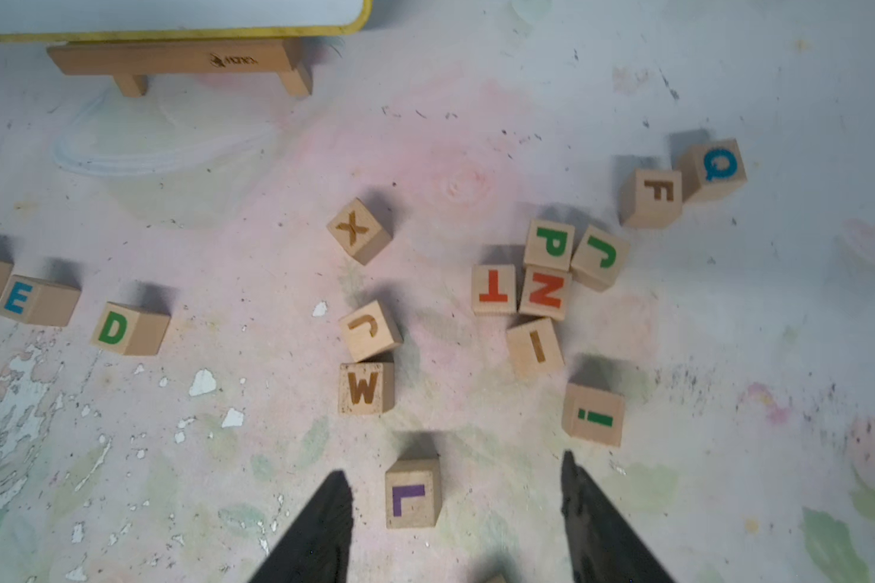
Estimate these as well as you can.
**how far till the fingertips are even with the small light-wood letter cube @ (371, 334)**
153 millimetres

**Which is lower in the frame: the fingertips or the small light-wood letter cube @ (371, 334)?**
the fingertips

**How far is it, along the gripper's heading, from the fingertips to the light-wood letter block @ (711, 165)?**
203 millimetres

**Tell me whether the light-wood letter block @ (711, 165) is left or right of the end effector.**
right

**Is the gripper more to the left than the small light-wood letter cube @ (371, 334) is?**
no

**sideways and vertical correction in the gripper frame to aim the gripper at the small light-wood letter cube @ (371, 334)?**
left 50 millimetres, down 75 millimetres

